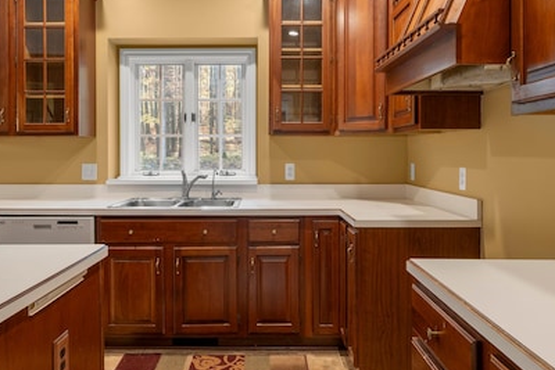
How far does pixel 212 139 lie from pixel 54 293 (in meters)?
2.21

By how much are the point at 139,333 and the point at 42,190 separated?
4.34 ft

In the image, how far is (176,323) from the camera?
2650 mm

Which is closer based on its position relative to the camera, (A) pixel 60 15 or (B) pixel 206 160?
(A) pixel 60 15

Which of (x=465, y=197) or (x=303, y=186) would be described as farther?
(x=303, y=186)

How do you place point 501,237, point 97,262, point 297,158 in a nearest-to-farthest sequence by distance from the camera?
1. point 97,262
2. point 501,237
3. point 297,158

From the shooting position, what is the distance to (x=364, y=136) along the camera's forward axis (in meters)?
3.11

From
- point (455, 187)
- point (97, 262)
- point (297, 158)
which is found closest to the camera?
point (97, 262)

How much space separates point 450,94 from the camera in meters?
2.11

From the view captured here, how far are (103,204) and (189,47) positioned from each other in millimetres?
1369

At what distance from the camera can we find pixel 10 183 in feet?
10.0

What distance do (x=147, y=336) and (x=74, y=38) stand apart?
201cm

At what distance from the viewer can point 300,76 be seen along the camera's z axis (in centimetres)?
284

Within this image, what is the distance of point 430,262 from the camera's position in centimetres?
142

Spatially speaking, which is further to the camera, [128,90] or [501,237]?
[128,90]

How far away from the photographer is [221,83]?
127 inches

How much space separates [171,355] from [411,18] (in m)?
2.35

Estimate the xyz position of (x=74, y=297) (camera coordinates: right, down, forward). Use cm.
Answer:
(-63, 34, 129)

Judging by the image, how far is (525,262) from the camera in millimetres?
1410

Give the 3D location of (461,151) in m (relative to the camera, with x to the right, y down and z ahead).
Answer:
(1.00, -0.19, 2.34)

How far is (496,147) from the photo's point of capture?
6.59ft

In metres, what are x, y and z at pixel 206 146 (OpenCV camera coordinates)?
(-0.57, -0.31, 3.26)

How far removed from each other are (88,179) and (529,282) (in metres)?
2.82
